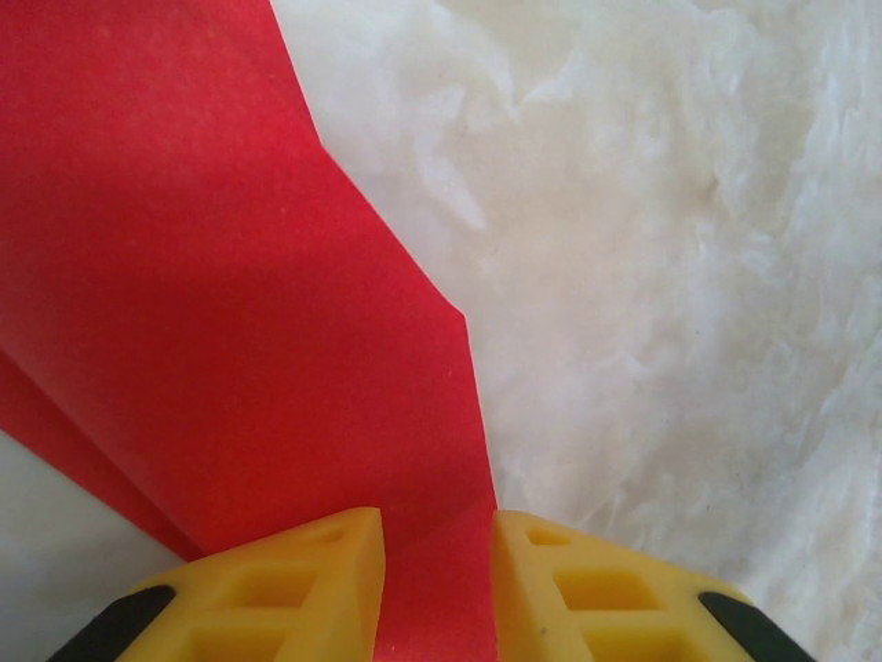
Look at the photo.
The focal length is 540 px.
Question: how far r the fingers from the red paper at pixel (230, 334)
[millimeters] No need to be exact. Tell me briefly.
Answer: 48 millimeters, roughly.

